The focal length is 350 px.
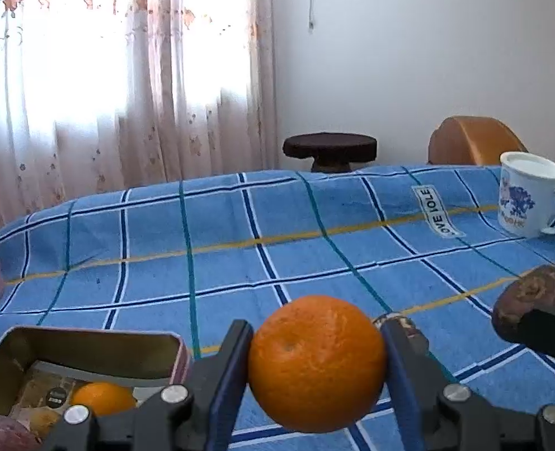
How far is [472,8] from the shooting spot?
5.908 ft

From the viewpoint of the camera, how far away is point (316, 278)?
1.038ft

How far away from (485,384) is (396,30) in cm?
253.1

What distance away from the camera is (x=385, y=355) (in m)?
0.098

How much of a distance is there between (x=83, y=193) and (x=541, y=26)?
9.821 ft

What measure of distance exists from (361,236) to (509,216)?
0.697 feet

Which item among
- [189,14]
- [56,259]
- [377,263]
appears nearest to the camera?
[377,263]

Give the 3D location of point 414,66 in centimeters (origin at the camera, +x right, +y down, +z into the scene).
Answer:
(95.0, -116.3, 213.2)

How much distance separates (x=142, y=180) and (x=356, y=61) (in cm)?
176.8

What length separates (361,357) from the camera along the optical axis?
0.304 feet

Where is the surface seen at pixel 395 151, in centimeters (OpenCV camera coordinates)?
(86.6, -55.7, 240.4)

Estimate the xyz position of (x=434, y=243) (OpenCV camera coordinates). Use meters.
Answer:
(0.183, 0.020, 0.369)

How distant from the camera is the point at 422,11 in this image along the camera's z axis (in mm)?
1948

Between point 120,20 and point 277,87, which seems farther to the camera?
point 277,87

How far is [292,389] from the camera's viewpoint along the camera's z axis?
9.0 cm

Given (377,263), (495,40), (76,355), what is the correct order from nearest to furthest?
(76,355), (377,263), (495,40)

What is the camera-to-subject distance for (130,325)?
265 millimetres

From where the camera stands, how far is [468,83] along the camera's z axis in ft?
6.675

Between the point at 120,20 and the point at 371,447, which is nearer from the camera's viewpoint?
the point at 371,447

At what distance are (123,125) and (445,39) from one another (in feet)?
7.055

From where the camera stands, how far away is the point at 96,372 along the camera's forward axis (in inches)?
7.98

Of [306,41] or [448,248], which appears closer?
[448,248]

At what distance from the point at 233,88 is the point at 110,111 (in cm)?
99.5
